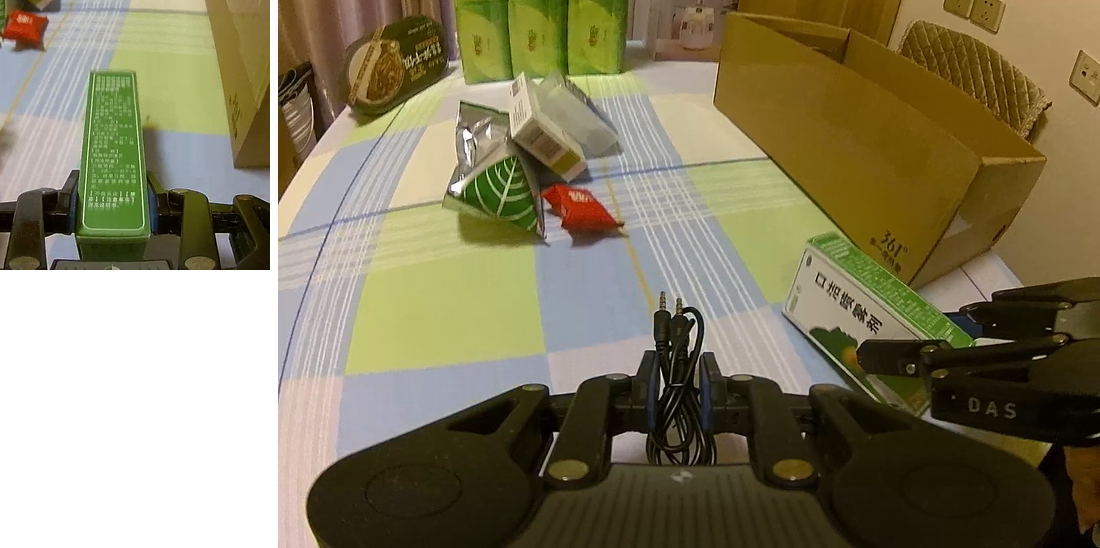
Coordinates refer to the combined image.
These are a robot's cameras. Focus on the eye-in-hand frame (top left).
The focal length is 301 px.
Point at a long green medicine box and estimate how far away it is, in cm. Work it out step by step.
Pixel: (112, 146)
Opposite edges: (80, 165), (145, 165)
Apparent size = 145 - 80 = 65 px
Real size ≈ 2.4 cm
Distance from the camera = focal length * real size / apparent size = 301 * 2.4 / 65 = 11.1 cm
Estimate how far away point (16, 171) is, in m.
0.217
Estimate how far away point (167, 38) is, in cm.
30.7
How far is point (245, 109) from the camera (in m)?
0.176
